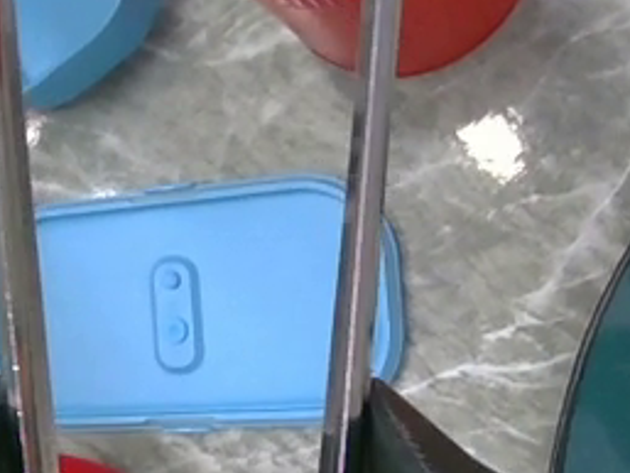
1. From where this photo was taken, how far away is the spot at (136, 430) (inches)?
16.3 inches.
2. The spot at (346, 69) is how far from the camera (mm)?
396 millimetres.
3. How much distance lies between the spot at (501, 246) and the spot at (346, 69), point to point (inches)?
3.7 inches.
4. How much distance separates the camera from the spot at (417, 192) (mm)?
389 millimetres.
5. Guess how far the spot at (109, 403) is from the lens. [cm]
41.1 centimetres.
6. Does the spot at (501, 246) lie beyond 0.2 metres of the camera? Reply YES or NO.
YES.
